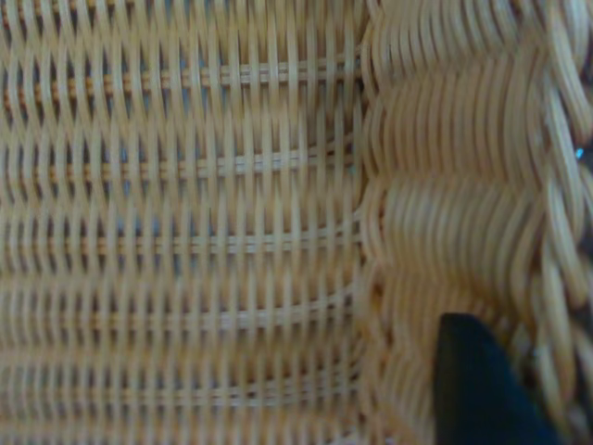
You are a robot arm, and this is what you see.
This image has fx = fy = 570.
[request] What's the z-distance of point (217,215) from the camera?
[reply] About 7.4 in
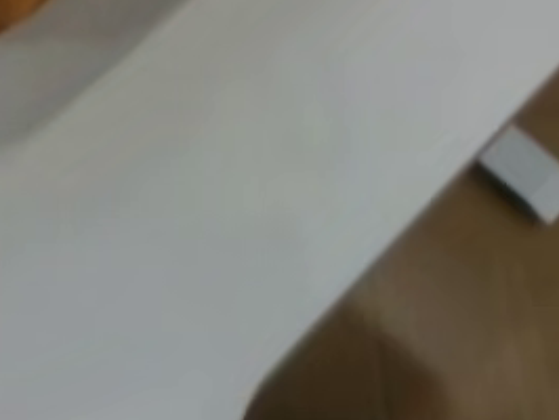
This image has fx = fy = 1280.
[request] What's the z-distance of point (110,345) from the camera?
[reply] About 17.4 in
